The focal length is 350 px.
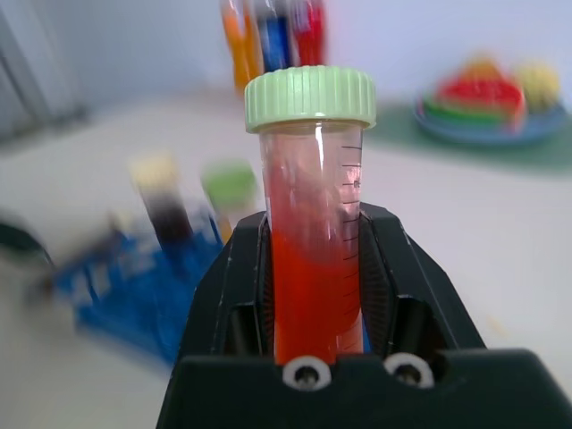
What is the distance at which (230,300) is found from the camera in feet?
0.21

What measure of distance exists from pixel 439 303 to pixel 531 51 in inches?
23.84

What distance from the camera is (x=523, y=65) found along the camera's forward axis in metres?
0.52

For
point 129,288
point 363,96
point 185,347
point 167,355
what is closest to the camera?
point 185,347

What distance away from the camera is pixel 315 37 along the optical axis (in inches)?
27.68

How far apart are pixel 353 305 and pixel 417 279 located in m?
0.03

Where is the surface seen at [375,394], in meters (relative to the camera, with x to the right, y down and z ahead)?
(0.014, 0.028, 0.053)

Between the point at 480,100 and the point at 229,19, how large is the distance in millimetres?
558

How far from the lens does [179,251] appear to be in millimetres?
270

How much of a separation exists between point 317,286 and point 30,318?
334mm

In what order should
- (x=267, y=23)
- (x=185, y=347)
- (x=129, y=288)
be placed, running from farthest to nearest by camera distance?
(x=267, y=23) > (x=129, y=288) > (x=185, y=347)

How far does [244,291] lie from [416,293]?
0.105 feet

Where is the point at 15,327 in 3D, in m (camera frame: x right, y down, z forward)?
(-0.237, 0.102, 0.307)

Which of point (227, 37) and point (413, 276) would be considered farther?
point (227, 37)

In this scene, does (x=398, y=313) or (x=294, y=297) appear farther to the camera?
(x=294, y=297)

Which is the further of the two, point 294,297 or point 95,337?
point 95,337

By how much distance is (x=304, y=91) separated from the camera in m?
0.08

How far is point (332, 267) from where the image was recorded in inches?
3.48

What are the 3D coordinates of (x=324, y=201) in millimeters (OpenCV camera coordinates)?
(10, -3, 84)

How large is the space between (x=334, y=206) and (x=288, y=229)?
0.01m

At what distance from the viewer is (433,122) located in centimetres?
50.1

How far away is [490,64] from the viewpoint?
0.55 m

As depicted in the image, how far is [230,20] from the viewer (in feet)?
2.54
